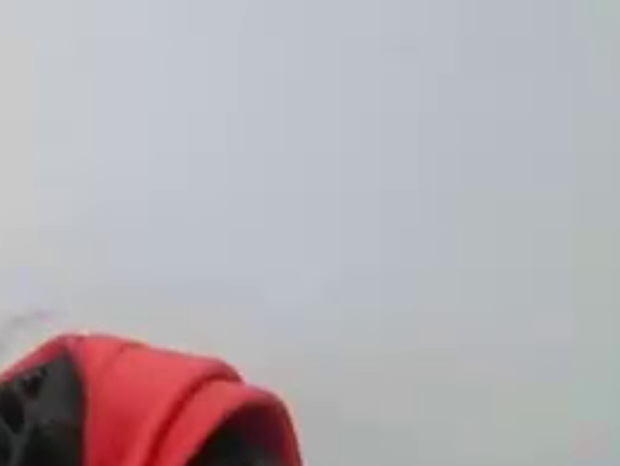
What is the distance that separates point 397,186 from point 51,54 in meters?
0.179

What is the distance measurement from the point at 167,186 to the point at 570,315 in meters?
0.229

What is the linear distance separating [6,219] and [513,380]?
28.5 cm

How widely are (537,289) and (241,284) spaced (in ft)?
0.511

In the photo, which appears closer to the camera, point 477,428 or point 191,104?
point 191,104

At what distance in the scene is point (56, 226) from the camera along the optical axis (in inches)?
19.53

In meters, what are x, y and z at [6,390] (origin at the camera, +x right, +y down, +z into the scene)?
(-0.034, 0.018, 0.118)

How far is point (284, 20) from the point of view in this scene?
1.582 ft

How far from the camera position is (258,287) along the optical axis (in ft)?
1.761

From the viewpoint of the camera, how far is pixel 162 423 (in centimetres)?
11.2

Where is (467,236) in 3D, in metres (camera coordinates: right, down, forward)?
(0.078, 0.002, 0.556)

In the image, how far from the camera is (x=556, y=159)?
0.549m

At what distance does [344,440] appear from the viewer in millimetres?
593

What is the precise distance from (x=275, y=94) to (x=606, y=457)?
301 millimetres

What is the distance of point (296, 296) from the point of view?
1.790 feet

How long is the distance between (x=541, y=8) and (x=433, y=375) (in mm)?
199

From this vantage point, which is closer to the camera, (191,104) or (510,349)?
(191,104)

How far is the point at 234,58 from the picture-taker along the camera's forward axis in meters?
0.484

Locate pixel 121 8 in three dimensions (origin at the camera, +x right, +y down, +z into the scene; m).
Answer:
(-0.081, -0.097, 0.460)

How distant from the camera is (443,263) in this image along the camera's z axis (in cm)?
55.9

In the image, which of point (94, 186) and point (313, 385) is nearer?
point (94, 186)
